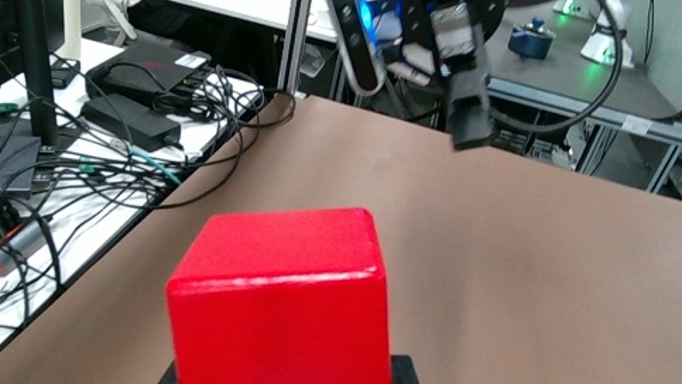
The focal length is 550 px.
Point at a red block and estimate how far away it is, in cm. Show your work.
Location: (277, 292)
Opposite edges: (173, 341), (388, 331)
Size in the image = sqrt((388 - 173)^2 + (341 - 331)^2) = 215 px
Actual size: about 4.9 cm
Depth = focal length * actual size / size in the image = 550 * 4.9 / 215 = 12.5 cm
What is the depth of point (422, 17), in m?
0.39
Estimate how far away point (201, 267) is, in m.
0.13
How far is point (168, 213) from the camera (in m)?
0.86
